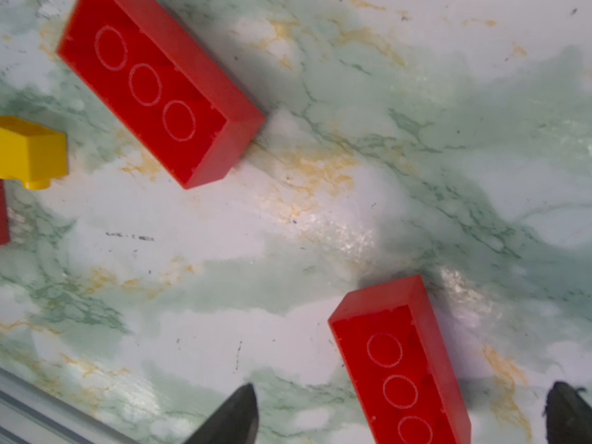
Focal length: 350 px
Operator: Which is nearer in depth, the surface at <250, 81> or the long red lego at <392, 349>?
Robot: The long red lego at <392, 349>.
Operator: i need the depth for the surface at <112, 273>
[cm]
Robot: 20.9 cm.
Operator: how far the surface at <109, 191> from the long red lego at <392, 349>
[cm]
Robot: 14.7 cm.
Operator: Compared with the surface at <64, 279>, is the surface at <408, 62> farther from the camera? (yes/no)
Robot: No.
Operator: Find the distance between the surface at <109, 191> and the camera. [cm]
Robot: 19.4 cm.
Operator: In this image, which is closer: the surface at <317, 429> or the surface at <564, 318>?
Robot: The surface at <564, 318>.
